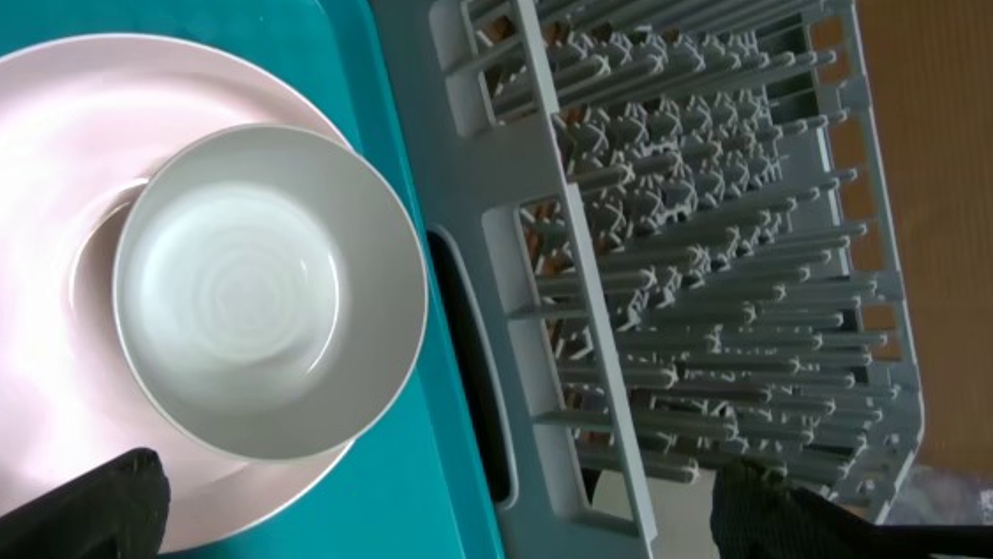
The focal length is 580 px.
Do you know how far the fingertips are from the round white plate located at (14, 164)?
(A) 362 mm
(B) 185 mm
B

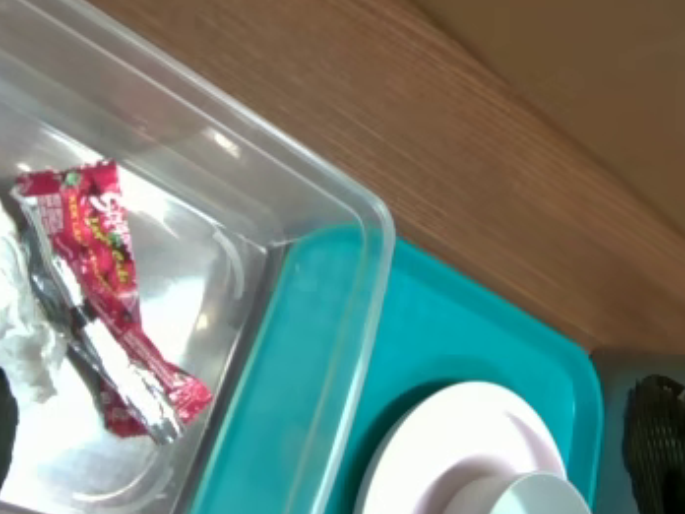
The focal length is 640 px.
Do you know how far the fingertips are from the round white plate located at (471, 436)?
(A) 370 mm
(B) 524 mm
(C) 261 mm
A

